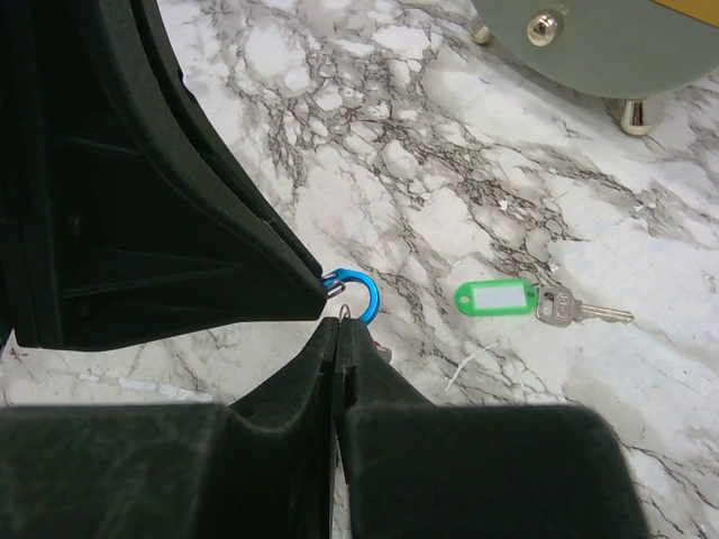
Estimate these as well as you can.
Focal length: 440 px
### How much farther than the surface at (x=493, y=319) is the surface at (x=397, y=99) from the camera?
about 10.1 centimetres

### Assess if the surface at (x=161, y=254) is at a larger distance from the camera than the surface at (x=583, y=372). True or false?
false

### what depth is the green key at pixel (x=500, y=297) at
about 26.6 centimetres

